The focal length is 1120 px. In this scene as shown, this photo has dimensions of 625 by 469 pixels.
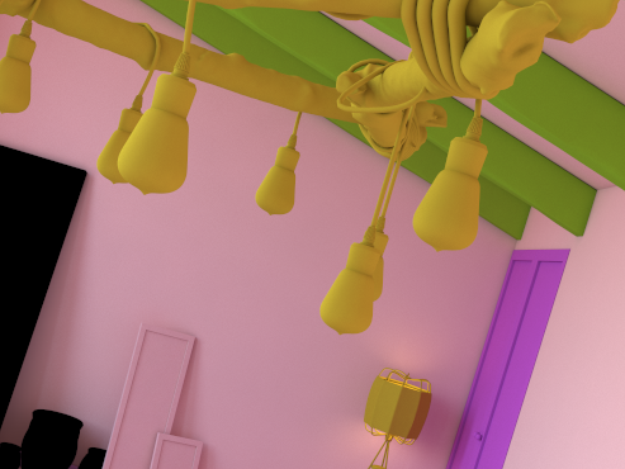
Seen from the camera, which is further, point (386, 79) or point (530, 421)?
point (530, 421)

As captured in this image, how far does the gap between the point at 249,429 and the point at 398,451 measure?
3.70 ft

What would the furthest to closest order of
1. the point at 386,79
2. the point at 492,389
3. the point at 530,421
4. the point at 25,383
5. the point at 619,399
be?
the point at 25,383, the point at 492,389, the point at 530,421, the point at 619,399, the point at 386,79

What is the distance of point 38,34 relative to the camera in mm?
8292

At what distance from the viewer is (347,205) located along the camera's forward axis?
328 inches

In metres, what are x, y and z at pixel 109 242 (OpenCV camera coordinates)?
(-1.48, 0.06, 8.28)

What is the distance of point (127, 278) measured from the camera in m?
8.28

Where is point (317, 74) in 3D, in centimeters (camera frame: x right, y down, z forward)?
(4, -115, 819)

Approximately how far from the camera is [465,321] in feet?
27.3

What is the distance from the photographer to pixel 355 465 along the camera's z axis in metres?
8.29

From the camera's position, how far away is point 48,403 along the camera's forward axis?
8.24 meters

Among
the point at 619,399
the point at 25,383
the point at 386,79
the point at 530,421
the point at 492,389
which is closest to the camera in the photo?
the point at 386,79

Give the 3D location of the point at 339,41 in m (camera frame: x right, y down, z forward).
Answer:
(0.15, -1.09, 6.46)

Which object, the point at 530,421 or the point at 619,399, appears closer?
the point at 619,399

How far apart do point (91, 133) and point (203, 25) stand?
112 cm

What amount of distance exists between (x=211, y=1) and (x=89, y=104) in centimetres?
675

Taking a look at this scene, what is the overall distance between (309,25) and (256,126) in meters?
1.93

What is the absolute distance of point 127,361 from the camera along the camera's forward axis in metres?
8.26

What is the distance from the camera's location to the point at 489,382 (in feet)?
25.6

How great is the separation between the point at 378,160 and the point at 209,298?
1604 mm

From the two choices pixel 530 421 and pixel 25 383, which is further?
pixel 25 383

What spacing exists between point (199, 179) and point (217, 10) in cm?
121

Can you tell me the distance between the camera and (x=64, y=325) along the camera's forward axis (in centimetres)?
825
